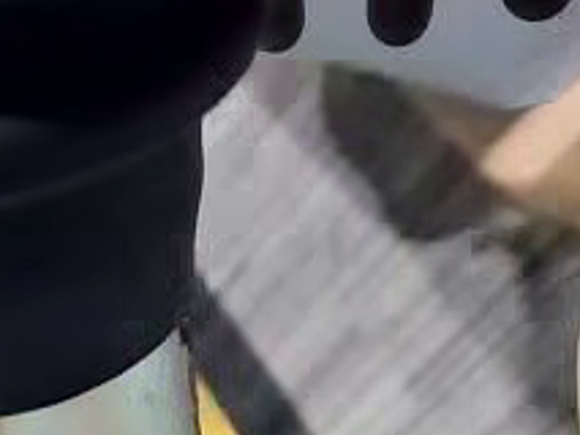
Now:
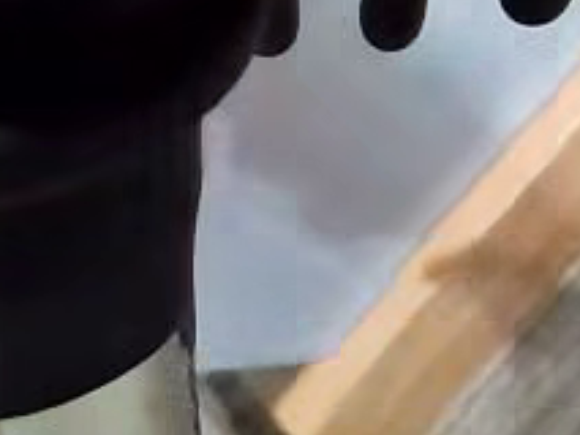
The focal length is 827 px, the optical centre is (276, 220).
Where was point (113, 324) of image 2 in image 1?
on the gripper
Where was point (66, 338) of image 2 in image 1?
on the gripper
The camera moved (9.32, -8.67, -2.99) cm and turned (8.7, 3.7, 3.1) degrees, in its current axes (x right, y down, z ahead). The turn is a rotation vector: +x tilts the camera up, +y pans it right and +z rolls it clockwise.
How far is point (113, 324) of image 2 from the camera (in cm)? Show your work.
Same point in image 1: it moves with the camera, so can't triangulate
Estimated depth ≈ 6.5 cm
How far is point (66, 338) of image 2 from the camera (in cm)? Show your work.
Same point in image 1: it moves with the camera, so can't triangulate
Estimated depth ≈ 6.3 cm
